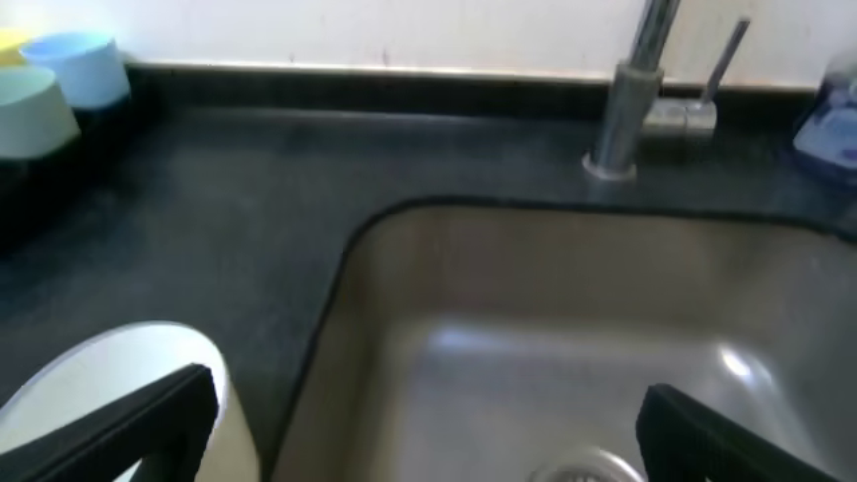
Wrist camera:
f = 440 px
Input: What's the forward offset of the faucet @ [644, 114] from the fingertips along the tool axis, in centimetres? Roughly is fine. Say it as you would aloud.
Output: twenty-nine centimetres
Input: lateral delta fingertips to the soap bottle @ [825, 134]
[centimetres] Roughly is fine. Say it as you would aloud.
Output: right by thirty-three centimetres
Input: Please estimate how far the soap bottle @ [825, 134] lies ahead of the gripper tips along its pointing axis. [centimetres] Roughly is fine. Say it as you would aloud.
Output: thirty centimetres
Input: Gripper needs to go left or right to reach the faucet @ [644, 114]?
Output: right
